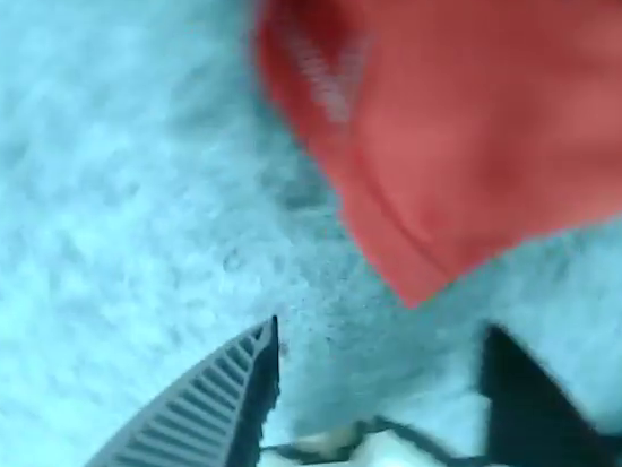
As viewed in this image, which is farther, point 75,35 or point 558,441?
point 75,35

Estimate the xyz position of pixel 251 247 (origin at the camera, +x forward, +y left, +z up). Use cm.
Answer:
(16.6, 1.9, -0.4)

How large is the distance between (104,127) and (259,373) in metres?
0.080

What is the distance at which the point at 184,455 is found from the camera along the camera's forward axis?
0.085 metres

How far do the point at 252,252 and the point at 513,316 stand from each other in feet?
0.339

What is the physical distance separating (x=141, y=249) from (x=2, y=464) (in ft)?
0.508

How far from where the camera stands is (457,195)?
0.490 ft

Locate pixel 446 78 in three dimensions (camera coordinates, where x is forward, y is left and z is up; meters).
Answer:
(0.132, -0.035, 0.040)

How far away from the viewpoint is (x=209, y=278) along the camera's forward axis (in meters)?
0.173

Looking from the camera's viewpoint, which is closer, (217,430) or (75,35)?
(217,430)

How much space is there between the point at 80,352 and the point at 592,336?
199 millimetres

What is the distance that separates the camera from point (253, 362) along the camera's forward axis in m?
0.111

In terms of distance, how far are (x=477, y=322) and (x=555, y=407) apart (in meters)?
0.101

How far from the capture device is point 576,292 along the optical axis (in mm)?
187

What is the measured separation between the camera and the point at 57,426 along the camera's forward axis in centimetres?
22.2

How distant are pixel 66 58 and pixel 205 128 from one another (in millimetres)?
37

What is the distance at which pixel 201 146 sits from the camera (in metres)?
0.145

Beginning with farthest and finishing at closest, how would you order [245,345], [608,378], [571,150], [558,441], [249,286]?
[608,378], [249,286], [571,150], [245,345], [558,441]

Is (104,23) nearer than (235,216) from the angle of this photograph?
Yes

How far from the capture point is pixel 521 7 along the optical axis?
0.124 metres

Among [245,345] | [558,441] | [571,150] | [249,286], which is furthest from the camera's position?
[249,286]

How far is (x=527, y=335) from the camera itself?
0.656ft

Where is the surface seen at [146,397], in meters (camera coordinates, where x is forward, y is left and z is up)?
(0.208, 0.067, -0.067)
